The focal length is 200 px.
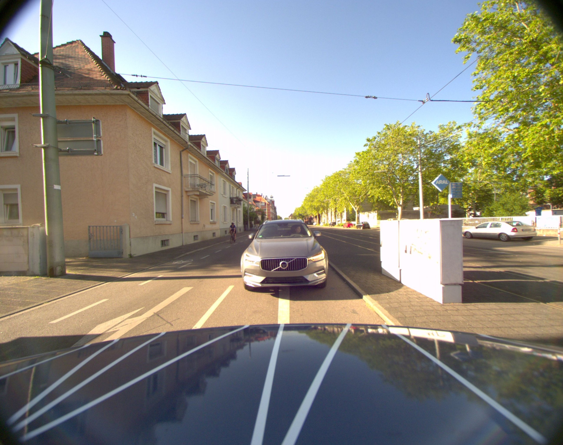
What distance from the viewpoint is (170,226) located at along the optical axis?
498 inches

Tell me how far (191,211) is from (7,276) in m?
10.5

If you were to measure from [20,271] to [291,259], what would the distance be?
8.12m

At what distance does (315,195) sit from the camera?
254 feet

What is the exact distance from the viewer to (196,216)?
1674cm

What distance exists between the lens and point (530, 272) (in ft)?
18.0

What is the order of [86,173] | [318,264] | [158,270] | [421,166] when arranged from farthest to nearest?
1. [421,166]
2. [86,173]
3. [158,270]
4. [318,264]

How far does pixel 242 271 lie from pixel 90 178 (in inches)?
396

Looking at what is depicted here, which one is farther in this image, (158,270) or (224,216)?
(224,216)

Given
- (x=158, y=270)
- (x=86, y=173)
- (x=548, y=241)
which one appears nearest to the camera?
(x=158, y=270)

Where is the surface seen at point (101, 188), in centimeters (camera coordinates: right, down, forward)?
(-840, -169, 920)

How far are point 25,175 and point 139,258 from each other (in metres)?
6.36

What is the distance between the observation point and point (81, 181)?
9.19 metres

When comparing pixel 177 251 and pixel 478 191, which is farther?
pixel 478 191

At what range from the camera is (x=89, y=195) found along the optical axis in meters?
9.21

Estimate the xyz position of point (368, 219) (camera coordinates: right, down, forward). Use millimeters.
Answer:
(20960, -1297, 48403)

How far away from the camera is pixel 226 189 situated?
2509cm

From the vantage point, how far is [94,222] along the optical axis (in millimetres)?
9251

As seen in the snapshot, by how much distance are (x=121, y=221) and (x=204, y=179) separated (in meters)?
7.03

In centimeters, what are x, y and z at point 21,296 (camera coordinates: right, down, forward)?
(-640, 174, 484)

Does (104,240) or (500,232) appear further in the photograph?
(500,232)

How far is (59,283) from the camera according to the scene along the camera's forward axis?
226 inches

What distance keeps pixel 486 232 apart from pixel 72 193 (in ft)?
84.9
